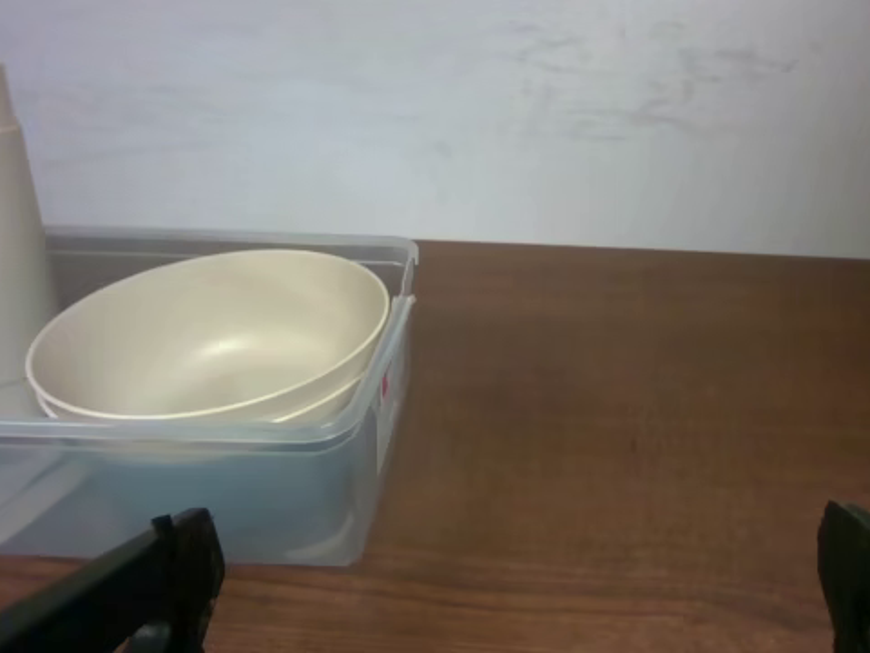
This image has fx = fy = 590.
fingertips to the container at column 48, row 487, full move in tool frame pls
left by 19.1 cm; down by 9.1 cm; forward by 11.9 cm
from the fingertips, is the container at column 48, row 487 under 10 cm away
no
